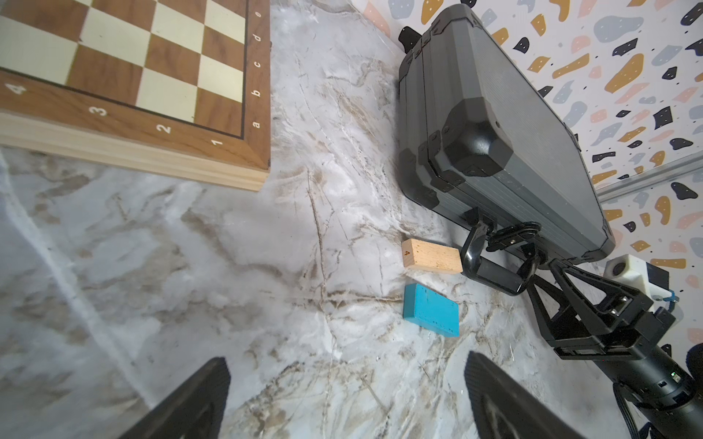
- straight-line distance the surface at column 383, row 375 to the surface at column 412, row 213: 16 centimeters
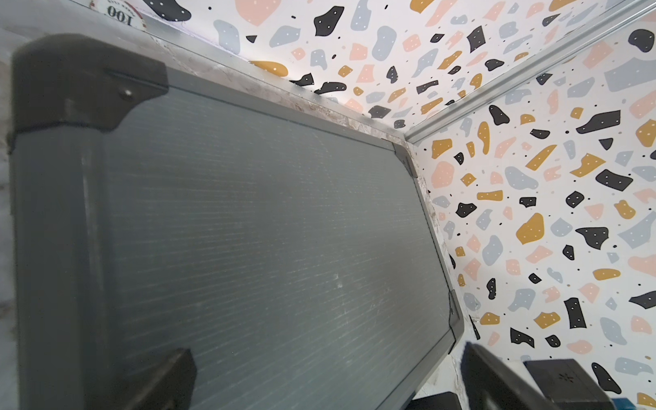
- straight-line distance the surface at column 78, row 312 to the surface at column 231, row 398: 6 centimeters
